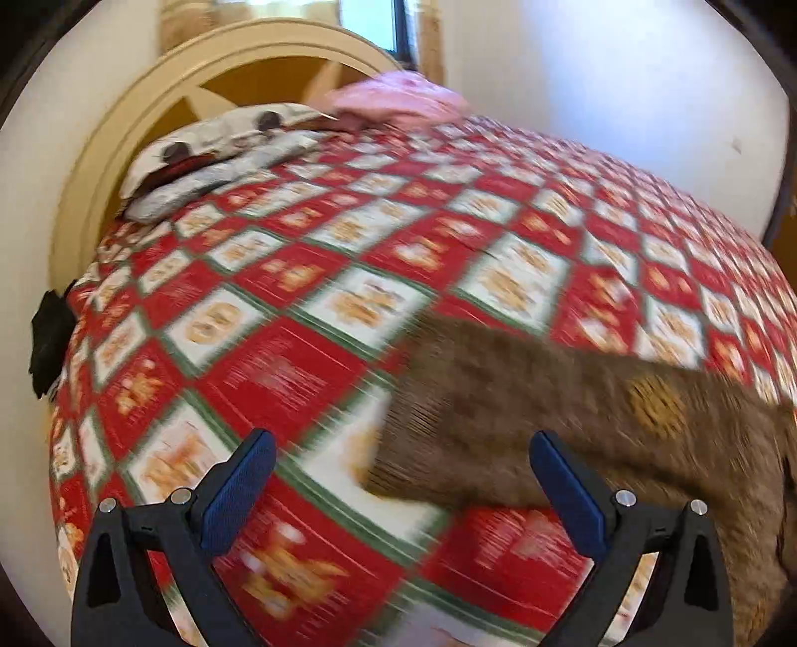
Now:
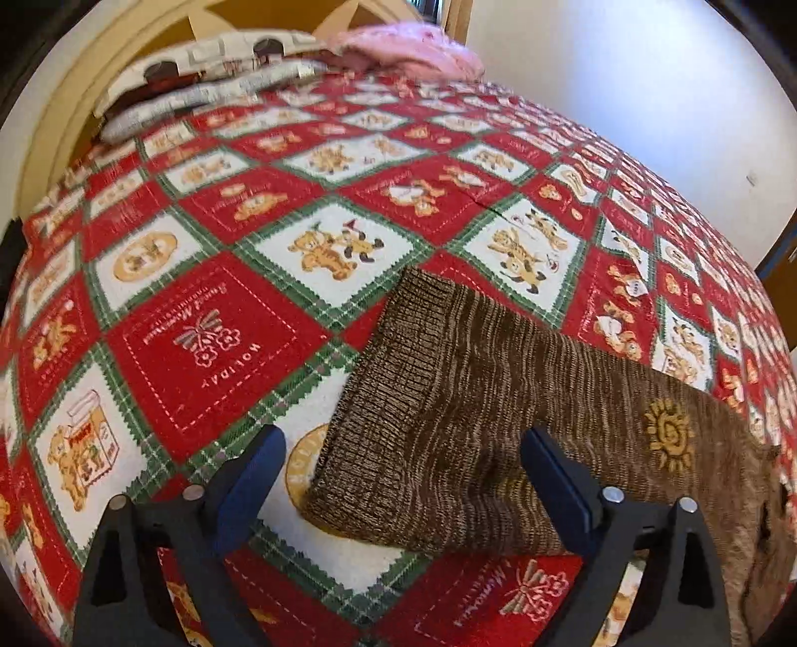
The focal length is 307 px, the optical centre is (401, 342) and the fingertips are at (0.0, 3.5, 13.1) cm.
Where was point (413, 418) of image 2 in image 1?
[435, 415]
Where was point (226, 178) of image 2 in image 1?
[266, 256]
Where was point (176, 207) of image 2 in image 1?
[229, 283]
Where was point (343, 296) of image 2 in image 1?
[377, 338]
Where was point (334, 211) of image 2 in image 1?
[359, 275]
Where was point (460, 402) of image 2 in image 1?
[469, 401]
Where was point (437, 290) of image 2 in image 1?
[443, 326]
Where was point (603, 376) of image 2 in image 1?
[588, 370]
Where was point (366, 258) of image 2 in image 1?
[389, 309]
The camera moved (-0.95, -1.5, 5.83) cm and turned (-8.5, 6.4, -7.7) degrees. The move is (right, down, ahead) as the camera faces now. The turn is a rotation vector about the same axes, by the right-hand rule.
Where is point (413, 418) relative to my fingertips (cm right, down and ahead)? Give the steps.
Same point in image 1: (435, 415)
Lens distortion: small
Corrected for the turn = (435, 415) rotated by (8.5, -6.4, 7.7) degrees = (393, 370)
Parallax in y = 370 − 418 = -48 px
Pixels from centre = 370 − 342 = 28 px
Depth = (focal length × move down − pixels from centre × move ahead) ÷ parallax = (307 × (-1.5) − 28 × 5.83) ÷ (-48) = (-460.5 − 163.24) ÷ (-48) = -623.74 ÷ (-48) = 13.0 cm
Right of the camera = (x − centre x) × depth ÷ focal length = (413 − 401) × 13.0 ÷ 307 = 0.5 cm
Down from the camera = (y − centre y) × depth ÷ focal length = (418 − 342) × 13.0 ÷ 307 = 3.2 cm
From the fingertips = (right, down, depth) − fingertips = (0.5, 3.2, 13.0) − (0.0, 3.5, 13.1) = (0.5, -0.3, -0.1) cm
Between the fingers? yes
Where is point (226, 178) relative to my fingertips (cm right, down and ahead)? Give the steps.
Same point in image 1: (266, 256)
Lens distortion: too large to triangulate
Depth by eye ≈ 21.2 cm
Right of the camera ≈ -15.6 cm
Down from the camera ≈ -14.6 cm
From the fingertips = (right, down, depth) − fingertips = (-15.6, -14.6, 21.2) − (0.0, 3.5, 13.1) = (-15.6, -18.1, 8.1) cm
Between the fingers? no
